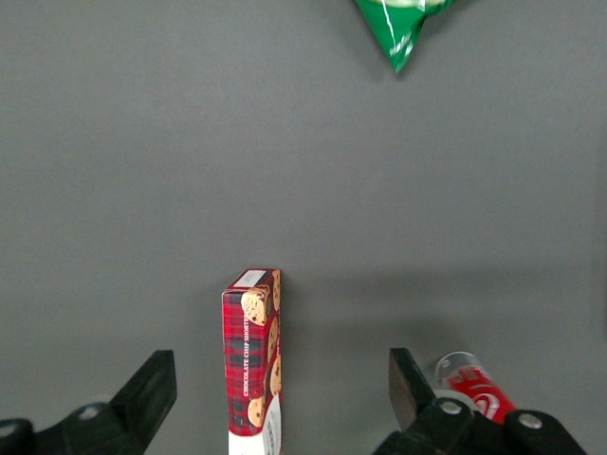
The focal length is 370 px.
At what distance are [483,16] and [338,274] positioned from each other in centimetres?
30.8

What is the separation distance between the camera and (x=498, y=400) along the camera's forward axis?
33.1 centimetres

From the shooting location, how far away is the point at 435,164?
39.6 centimetres

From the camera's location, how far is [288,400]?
0.445 m

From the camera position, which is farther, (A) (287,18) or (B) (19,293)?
(B) (19,293)

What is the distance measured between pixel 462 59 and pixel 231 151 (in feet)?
0.858

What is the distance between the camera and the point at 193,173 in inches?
16.18

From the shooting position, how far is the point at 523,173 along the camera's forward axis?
15.46 inches

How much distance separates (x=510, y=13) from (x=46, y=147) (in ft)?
1.704

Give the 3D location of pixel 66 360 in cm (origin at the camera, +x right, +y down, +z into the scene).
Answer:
(-29.7, 15.9, 45.3)

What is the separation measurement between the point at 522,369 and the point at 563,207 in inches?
7.49

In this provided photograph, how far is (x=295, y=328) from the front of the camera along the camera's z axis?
0.431 meters

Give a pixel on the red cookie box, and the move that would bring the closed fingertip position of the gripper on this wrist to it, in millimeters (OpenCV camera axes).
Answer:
(252, 370), offset (-38, 77, 182)

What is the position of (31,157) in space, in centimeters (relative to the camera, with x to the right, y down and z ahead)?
(-31.4, -8.6, 41.8)

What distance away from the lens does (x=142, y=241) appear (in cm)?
42.6

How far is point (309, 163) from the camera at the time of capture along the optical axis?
40.3 centimetres

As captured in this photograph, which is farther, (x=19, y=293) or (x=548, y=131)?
(x=19, y=293)

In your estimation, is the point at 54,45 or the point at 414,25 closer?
the point at 414,25
